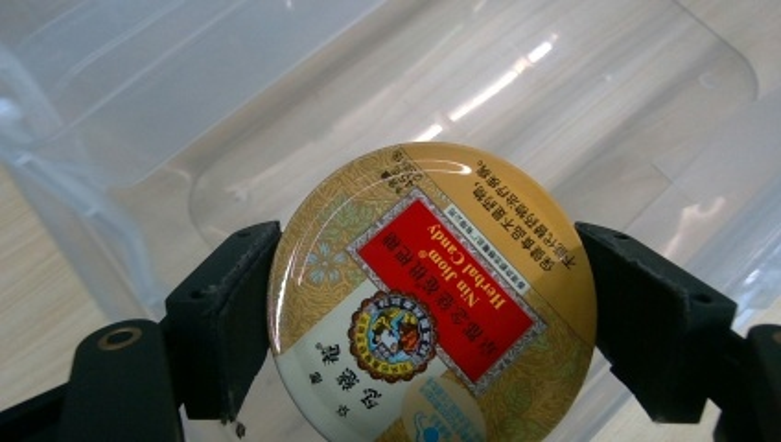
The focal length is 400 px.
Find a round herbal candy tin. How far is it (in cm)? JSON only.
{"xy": [431, 302], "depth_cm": 7.9}
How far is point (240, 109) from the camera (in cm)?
22.8
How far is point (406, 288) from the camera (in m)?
0.08
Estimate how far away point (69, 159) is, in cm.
22.2
